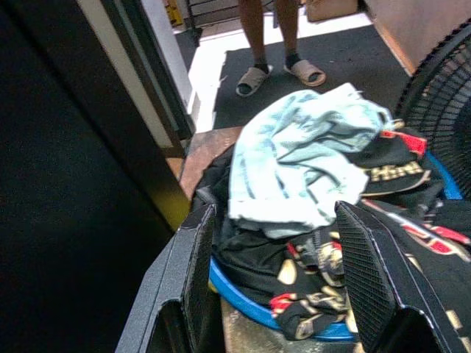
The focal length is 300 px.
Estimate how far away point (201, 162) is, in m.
1.139
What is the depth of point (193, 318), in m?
0.076
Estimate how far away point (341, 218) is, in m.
0.106
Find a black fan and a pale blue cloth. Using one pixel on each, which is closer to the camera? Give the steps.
Black fan: at (434, 106), depth ≈ 41.8 cm
Pale blue cloth: at (291, 172), depth ≈ 35.0 cm
Compare the depths: 35.0 < 41.8
Closer: pale blue cloth
